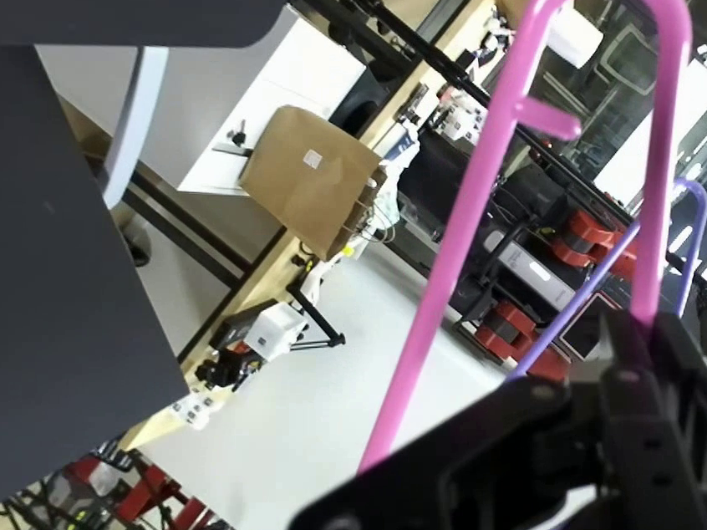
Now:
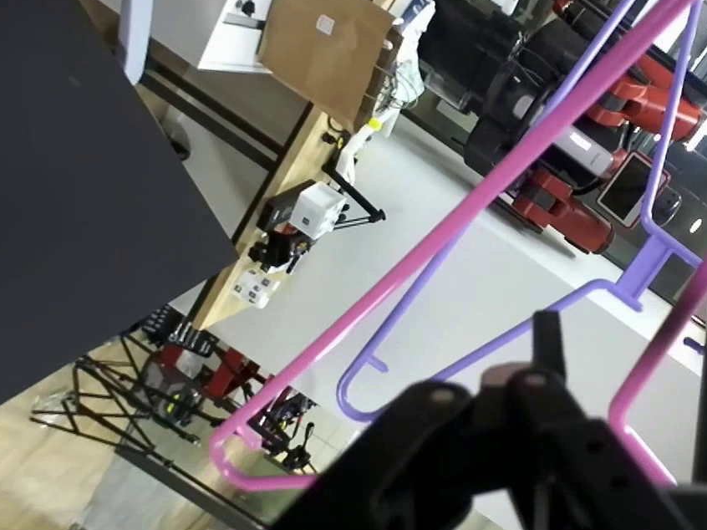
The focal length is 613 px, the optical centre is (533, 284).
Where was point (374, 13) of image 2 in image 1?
[362, 154]
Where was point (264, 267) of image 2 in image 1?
[209, 385]
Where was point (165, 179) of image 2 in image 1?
[127, 308]
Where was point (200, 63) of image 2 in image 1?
[182, 184]
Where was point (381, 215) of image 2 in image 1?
[341, 339]
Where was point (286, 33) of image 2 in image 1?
[272, 162]
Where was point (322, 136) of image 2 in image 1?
[292, 258]
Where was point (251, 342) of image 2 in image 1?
[180, 465]
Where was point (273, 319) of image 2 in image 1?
[209, 441]
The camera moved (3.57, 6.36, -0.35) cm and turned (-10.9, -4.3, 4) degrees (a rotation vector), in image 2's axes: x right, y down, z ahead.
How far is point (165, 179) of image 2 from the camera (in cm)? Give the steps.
Same point in image 1: (127, 308)
Lens distortion: small
Corrected for the turn = (127, 308) rotated by (10.9, 4.3, -4) degrees = (186, 218)
Disparity in y = 218 - 179 = 39 px
Pixels from centre = 218 - 284 = -66 px
Depth = (focal length * move down - pixels from centre * move ahead) / disparity = (613 * 6.36 - (-66) * (-0.35)) / 39 = (3898.68 - 23.1) / 39 = 3875.58 / 39 = 99.4 cm
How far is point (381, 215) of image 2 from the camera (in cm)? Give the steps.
Same point in image 1: (341, 339)
Lens distortion: small
Corrected for the turn = (341, 339) rotated by (10.9, 4.3, -4) degrees = (391, 234)
Disparity in y = 234 - 215 = 19 px
Pixels from centre = 234 - 284 = -50 px
Depth = (focal length * move down - pixels from centre * move ahead) / disparity = (613 * 6.36 - (-50) * (-0.35)) / 19 = (3898.68 - 17.5) / 19 = 3881.18 / 19 = 204.3 cm
